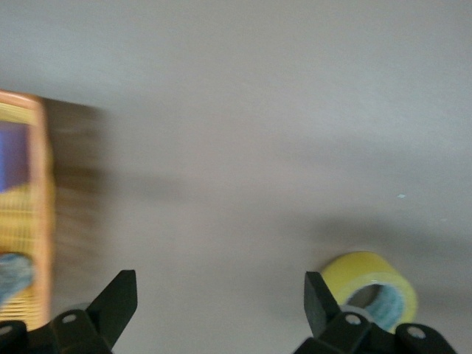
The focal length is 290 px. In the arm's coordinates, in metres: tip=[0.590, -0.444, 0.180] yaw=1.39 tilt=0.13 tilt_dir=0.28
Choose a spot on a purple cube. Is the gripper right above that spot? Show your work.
Purple cube: pixel (13, 133)
Spot straight below the gripper: (220, 199)
Gap right in the picture ≈ -0.196 m
Gap up in the picture ≈ 0.088 m
Picture right, in the arm's axes = (cos(yaw), sin(yaw)) = (cos(1.39), sin(1.39)) = (0.180, 0.984)
Picture up, in the arm's axes = (-sin(yaw), cos(yaw)) = (-0.984, 0.180)
Move = gap right * picture right + gap up * picture up = -0.196 * (0.180, 0.984) + 0.088 * (-0.984, 0.180) = (-0.122, -0.177) m
Target = tip + move = (0.590, -0.444) + (-0.122, -0.177) = (0.468, -0.621) m
Length of the move = sqrt((-0.122)^2 + (-0.177)^2) = 0.215 m
Lined up (within 0.02 m)? 0.215 >= 0.02, so no
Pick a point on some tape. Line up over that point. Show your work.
Tape: pixel (356, 271)
Spot straight below the gripper: (220, 199)
Gap right in the picture ≈ 0.159 m
Gap up in the picture ≈ -0.085 m
Picture right, in the arm's axes = (cos(yaw), sin(yaw)) = (cos(1.39), sin(1.39)) = (0.180, 0.984)
Picture up, in the arm's axes = (-sin(yaw), cos(yaw)) = (-0.984, 0.180)
Move = gap right * picture right + gap up * picture up = 0.159 * (0.180, 0.984) + (-0.085) * (-0.984, 0.180) = (0.112, 0.141) m
Target = tip + move = (0.590, -0.444) + (0.112, 0.141) = (0.702, -0.303) m
Length of the move = sqrt(0.112^2 + 0.141^2) = 0.180 m
Lined up already (within 0.02 m)? 0.180 >= 0.02, so no
